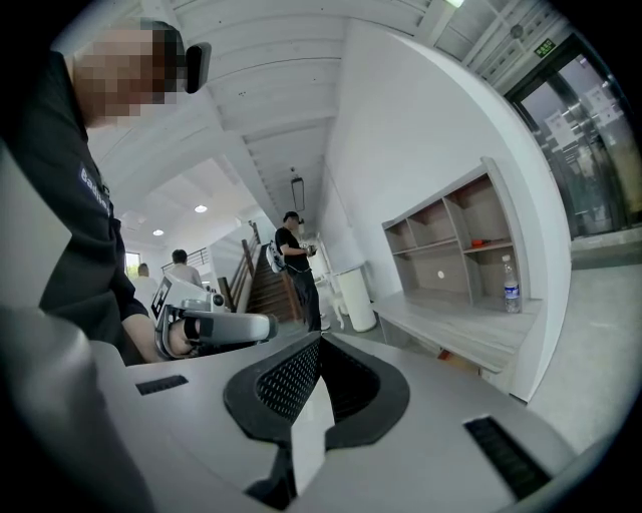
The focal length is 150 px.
Give me the range from the camera to the spot at (292, 186). (in feet) Format: JSON
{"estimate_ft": 7.2}
Report the point-to-point distance between the spot at (293, 170) and the spot at (292, 186). (in feet) Format: JSON
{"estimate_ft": 1.2}
Judging by depth only, is the spot at (449, 279) nearer to the viewer than the spot at (343, 235)? Format: JSON
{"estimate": true}
Find the distance between the spot at (363, 291) and the camera. (in feet) Format: JSON
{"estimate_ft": 5.3}
Distance between the spot at (320, 194) and the spot at (449, 279) please
(in feet) Format: JSON
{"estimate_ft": 9.8}
